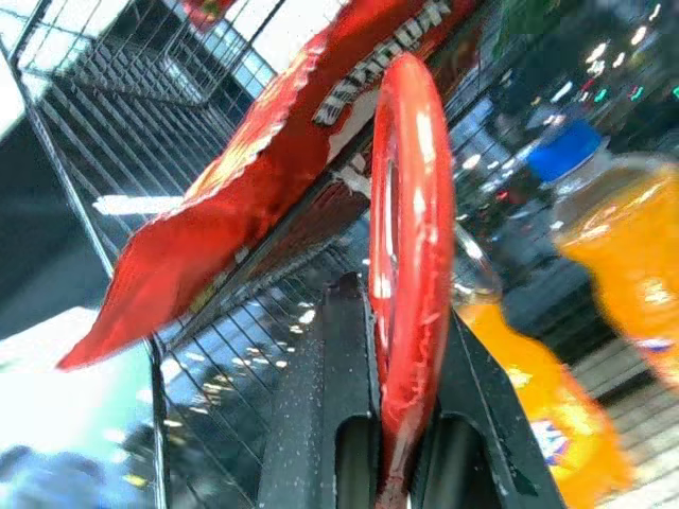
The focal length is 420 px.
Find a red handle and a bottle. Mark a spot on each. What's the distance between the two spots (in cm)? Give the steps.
Red handle: at (411, 207), depth ≈ 5.4 cm
Bottle: at (616, 206), depth ≈ 18.0 cm
Gap across the image ≈ 11.1 cm
Depth gap = 18.0 - 5.4 = 12.6 cm
Straight-line distance = sqrt(gap across the image^2 + depth gap^2) = sqrt(11.1^2 + 12.6^2) = 16.8 cm
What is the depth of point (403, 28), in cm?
9.0
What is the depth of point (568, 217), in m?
0.200
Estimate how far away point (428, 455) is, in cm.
6.3
